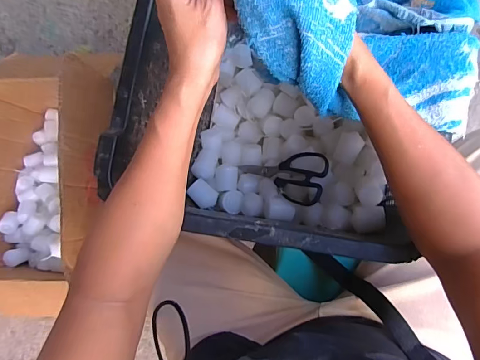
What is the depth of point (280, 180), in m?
0.57
